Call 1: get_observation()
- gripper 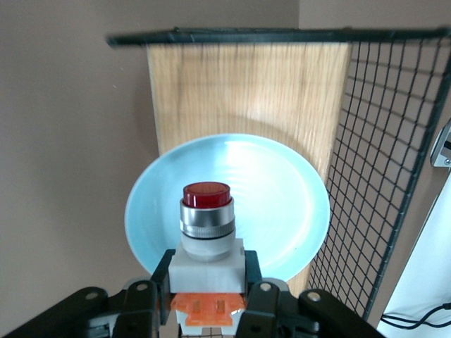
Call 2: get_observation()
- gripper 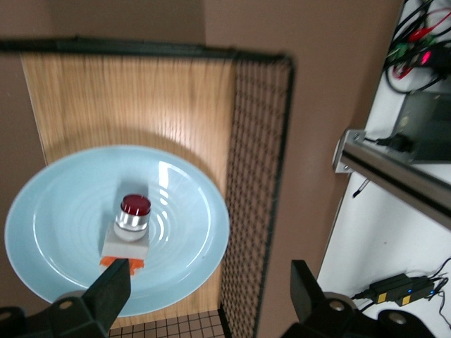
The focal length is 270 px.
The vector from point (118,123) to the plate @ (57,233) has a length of 11.7cm.
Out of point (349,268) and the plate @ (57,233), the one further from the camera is point (349,268).
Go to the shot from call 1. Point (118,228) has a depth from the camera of 45.5cm.
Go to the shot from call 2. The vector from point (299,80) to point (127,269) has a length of 36.1cm.
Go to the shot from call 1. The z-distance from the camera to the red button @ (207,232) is 13.0cm.
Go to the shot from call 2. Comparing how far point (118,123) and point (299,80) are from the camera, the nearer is point (118,123).
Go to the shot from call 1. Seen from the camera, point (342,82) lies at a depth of 21.8cm.
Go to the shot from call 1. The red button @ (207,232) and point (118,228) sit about 37.4cm from each other.
